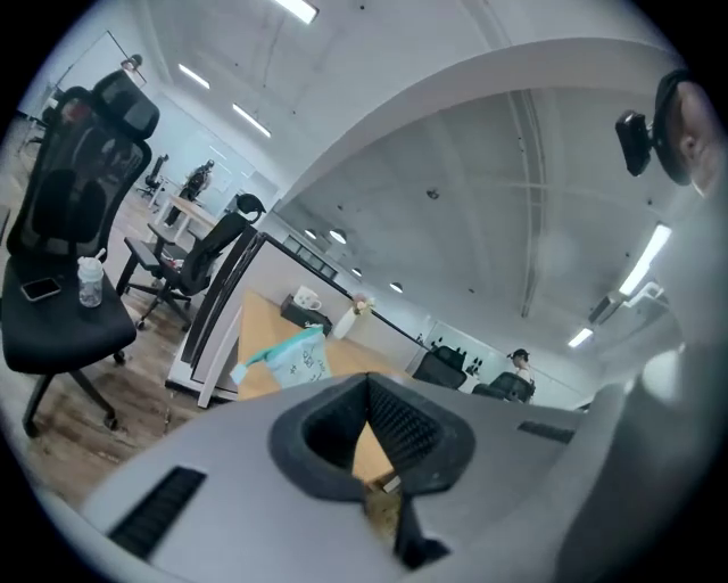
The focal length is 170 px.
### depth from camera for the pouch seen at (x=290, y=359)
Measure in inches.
About 9.9 inches from the camera.

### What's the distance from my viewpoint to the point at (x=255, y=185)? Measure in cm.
It's about 382.2 centimetres away.

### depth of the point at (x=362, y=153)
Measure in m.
Approximately 2.729 metres.

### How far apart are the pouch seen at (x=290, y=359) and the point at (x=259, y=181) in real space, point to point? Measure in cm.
553.6 centimetres or so.

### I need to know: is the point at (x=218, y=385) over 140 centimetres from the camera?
No

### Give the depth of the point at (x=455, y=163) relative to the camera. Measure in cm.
Roughly 200.6 centimetres.

